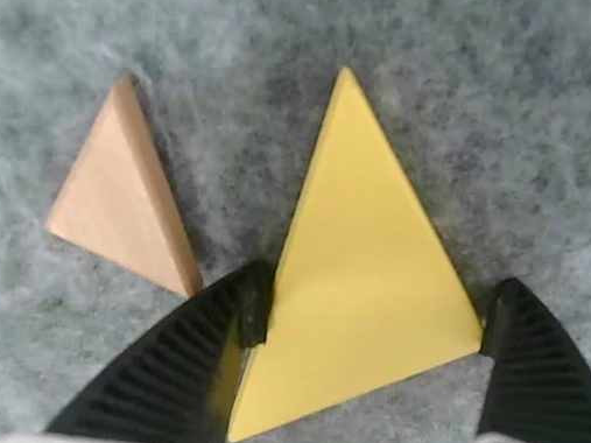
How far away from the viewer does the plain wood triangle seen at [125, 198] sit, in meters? 0.104 meters.
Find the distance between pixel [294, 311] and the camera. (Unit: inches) 4.5 inches.
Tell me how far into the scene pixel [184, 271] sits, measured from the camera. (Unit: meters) 0.112 meters.
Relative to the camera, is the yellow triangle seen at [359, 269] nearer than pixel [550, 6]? No.
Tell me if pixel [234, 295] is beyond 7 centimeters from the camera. Yes.
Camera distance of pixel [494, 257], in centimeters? 10.7 centimeters.
